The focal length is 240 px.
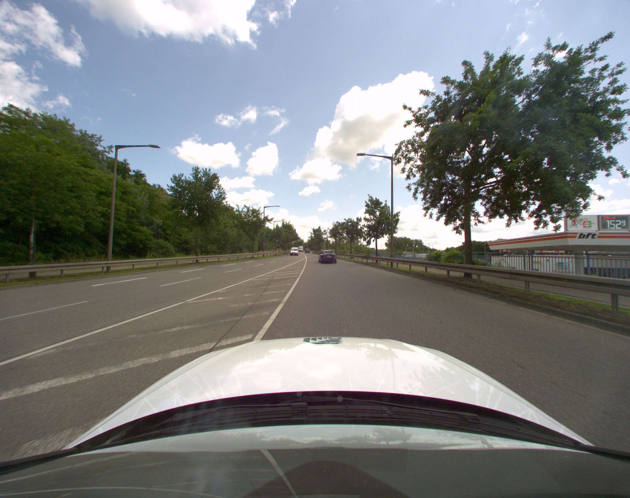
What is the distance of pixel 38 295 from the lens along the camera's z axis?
8.73m

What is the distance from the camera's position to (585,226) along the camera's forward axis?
15034mm

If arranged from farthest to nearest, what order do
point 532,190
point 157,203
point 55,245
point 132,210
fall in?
point 157,203 → point 132,210 → point 55,245 → point 532,190

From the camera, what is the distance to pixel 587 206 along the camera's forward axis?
23.1ft

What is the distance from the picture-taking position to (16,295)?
8.62 m

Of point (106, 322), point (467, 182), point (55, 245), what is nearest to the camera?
point (106, 322)

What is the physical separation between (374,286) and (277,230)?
38581mm

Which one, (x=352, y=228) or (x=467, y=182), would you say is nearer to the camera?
(x=467, y=182)

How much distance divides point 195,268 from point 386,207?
1798 centimetres

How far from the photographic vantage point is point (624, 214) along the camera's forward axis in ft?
48.0

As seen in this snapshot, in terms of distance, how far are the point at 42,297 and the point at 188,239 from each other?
2705 cm

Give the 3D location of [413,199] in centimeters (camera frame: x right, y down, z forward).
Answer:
(511, -257, 1276)

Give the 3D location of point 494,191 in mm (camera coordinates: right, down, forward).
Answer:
(6862, -2165, 9229)

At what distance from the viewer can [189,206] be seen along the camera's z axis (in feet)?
73.1

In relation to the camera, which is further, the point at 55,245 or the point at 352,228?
the point at 352,228

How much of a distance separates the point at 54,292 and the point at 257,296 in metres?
8.43

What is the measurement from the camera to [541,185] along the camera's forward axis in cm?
727

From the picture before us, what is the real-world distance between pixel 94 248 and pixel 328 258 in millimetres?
21769

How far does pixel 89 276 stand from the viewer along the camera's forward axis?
1358 cm

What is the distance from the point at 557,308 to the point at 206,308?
849cm

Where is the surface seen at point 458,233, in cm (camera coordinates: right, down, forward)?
(764, -76, 1298)

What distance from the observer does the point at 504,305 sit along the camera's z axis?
6.21 metres

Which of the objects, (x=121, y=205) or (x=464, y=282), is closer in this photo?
(x=464, y=282)
